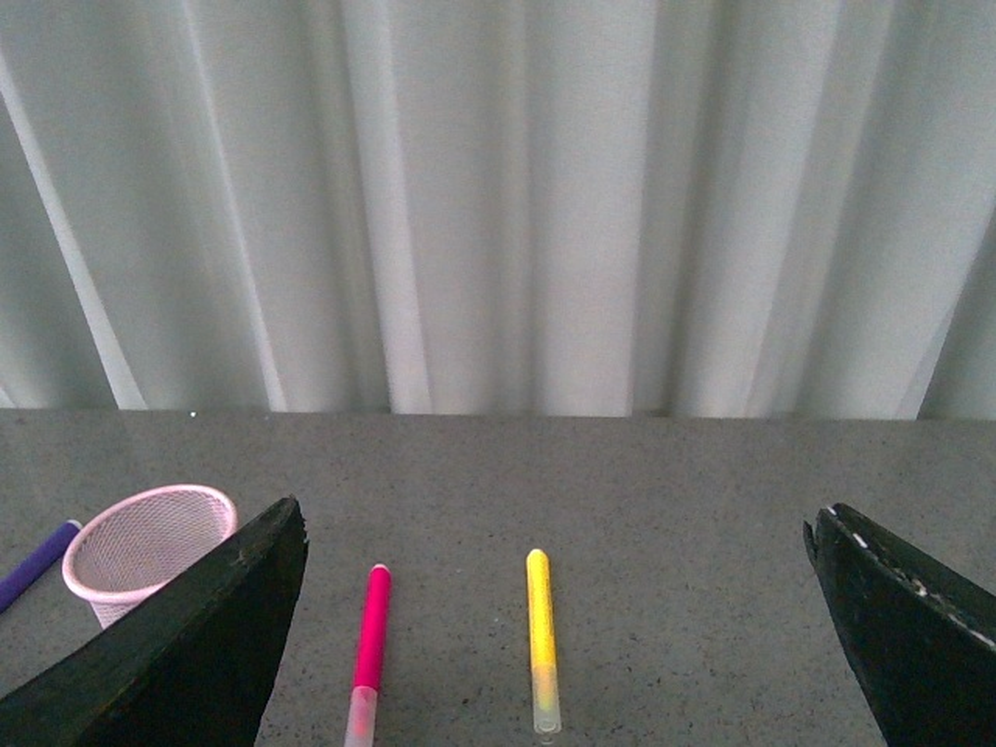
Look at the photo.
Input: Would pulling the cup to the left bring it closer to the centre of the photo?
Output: no
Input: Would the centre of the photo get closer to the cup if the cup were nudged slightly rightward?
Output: yes
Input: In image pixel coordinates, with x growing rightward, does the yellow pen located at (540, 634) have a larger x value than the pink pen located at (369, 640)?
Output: yes
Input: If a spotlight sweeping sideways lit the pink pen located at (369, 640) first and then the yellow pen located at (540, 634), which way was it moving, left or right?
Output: right
